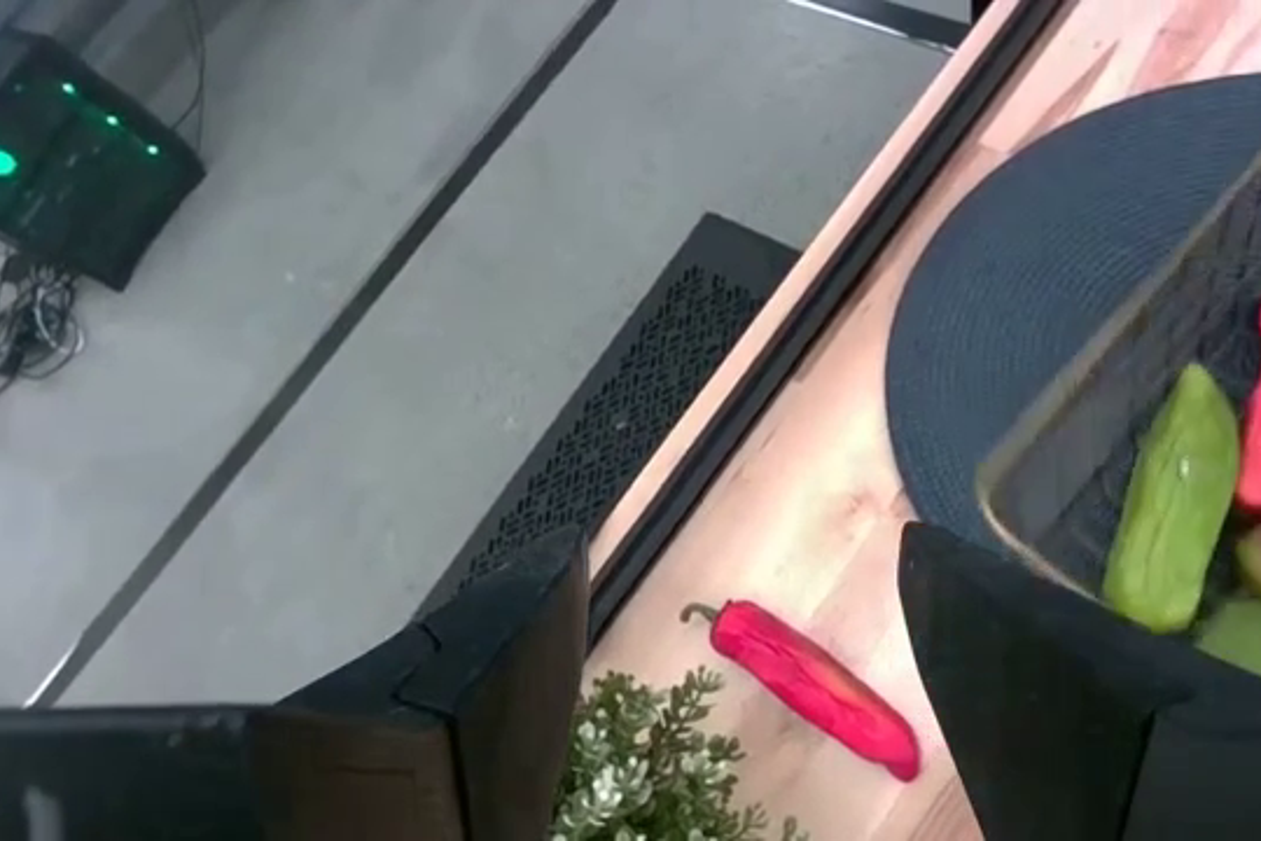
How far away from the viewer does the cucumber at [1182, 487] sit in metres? 0.355
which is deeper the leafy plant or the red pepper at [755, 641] red pepper
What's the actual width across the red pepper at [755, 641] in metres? 0.032
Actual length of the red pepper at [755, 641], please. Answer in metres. 0.126
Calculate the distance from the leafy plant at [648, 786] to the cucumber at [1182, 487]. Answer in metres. 0.282
